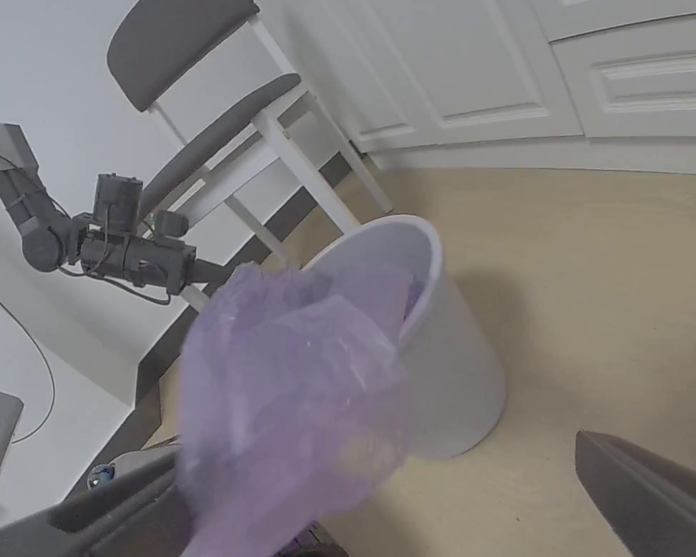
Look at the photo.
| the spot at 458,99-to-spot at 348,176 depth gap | 0.699 metres. |
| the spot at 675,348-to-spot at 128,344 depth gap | 0.893 metres. |
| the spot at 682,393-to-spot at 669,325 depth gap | 0.051 metres. |
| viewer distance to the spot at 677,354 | 0.313 metres. |
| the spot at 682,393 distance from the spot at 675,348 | 0.056 metres. |
